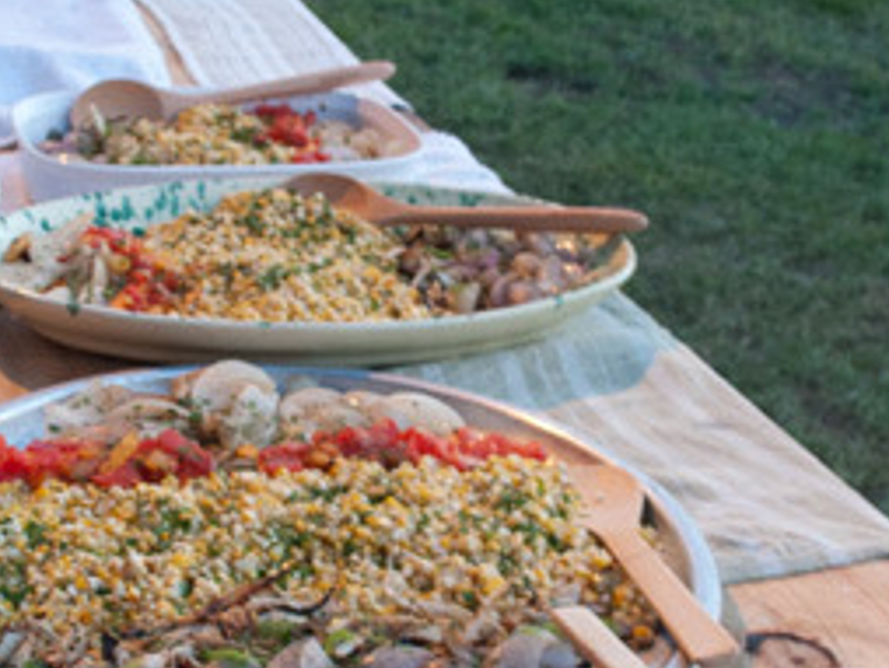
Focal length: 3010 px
the white ceramic bowl located at column 124, row 176 end-to-end length: 0.33 meters
estimated 3D distance, the white plate with corn salad located at column 239, row 543 to the white ceramic bowl located at column 124, row 176: 0.67 meters
